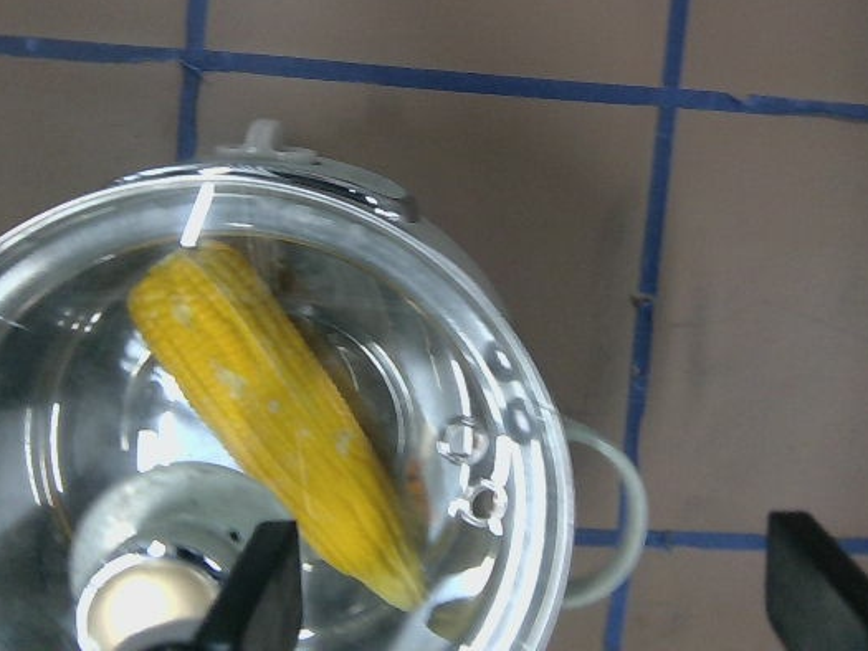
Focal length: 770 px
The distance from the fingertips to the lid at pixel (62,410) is 24.7 centimetres.
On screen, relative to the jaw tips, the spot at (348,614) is lower.
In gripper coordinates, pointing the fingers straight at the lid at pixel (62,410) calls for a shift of 18.5 centimetres to the left and 2.6 centimetres down.
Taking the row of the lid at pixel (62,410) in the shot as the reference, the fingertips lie below it.
